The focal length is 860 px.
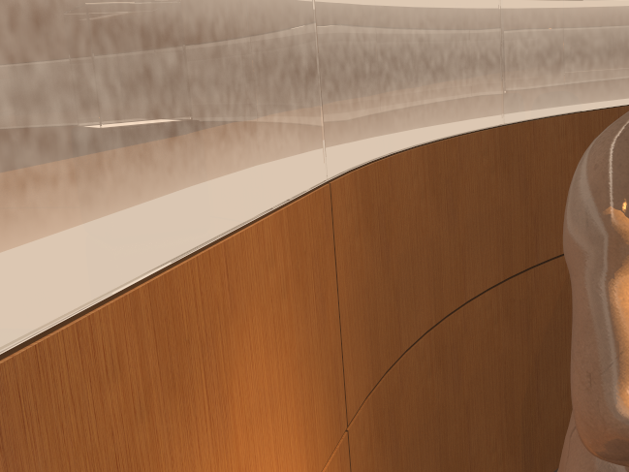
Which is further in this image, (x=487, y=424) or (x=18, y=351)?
(x=487, y=424)

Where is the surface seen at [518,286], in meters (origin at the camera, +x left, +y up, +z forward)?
(-0.71, -0.17, 2.95)

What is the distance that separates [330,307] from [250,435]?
466 millimetres

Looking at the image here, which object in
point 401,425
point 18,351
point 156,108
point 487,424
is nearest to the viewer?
point 18,351

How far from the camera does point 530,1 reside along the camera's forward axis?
9.45 ft

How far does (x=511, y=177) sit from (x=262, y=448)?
1.81 metres

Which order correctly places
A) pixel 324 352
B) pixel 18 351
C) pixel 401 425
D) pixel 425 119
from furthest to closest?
1. pixel 425 119
2. pixel 401 425
3. pixel 324 352
4. pixel 18 351

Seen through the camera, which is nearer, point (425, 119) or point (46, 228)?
point (46, 228)

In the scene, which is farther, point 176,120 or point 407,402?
point 407,402

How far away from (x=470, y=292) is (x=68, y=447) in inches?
78.4

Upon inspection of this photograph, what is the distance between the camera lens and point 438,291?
2.44 m

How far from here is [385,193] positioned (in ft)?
6.77

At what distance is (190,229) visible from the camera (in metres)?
1.07

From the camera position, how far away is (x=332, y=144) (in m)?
1.72

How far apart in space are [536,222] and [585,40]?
0.72m

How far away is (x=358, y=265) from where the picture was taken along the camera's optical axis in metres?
1.87

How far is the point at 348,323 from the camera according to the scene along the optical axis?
5.88 feet

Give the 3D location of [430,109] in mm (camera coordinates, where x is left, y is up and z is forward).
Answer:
(-321, 350, 2365)

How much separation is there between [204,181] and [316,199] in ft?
1.63

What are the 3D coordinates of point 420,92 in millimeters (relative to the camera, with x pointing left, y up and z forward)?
(-283, 383, 2295)

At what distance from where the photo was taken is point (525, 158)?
2924 millimetres

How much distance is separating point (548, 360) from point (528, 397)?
180mm

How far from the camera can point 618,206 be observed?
87 centimetres
